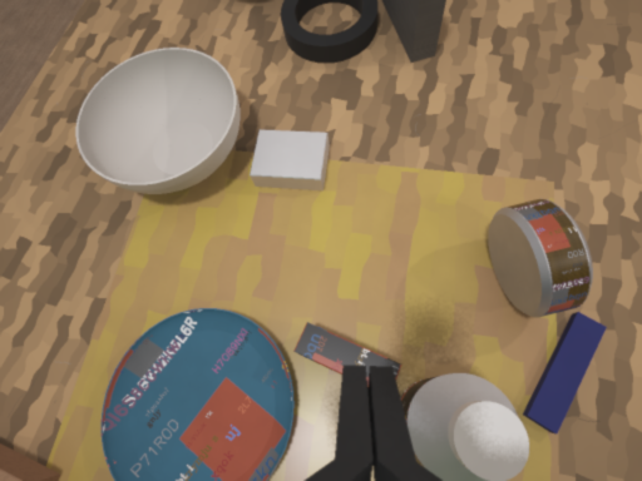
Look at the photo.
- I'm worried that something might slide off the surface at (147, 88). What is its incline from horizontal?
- 57°.
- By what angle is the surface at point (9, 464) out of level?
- 90°.
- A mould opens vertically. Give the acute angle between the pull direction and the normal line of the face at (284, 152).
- 0°.
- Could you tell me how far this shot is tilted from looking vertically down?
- 22°.
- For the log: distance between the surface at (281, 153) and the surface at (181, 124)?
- 131 millimeters.
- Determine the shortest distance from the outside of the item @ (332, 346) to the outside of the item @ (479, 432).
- 9 millimeters.
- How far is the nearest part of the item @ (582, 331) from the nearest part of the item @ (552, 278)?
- 18 millimeters.
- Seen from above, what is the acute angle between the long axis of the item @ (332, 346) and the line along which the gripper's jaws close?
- 23°.
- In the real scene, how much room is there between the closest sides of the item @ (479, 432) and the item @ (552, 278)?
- 73 millimeters.
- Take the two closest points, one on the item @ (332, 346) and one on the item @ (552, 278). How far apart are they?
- 101 millimeters.
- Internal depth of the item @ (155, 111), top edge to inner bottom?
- 59 millimeters.
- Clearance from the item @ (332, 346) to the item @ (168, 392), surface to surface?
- 11 millimeters.
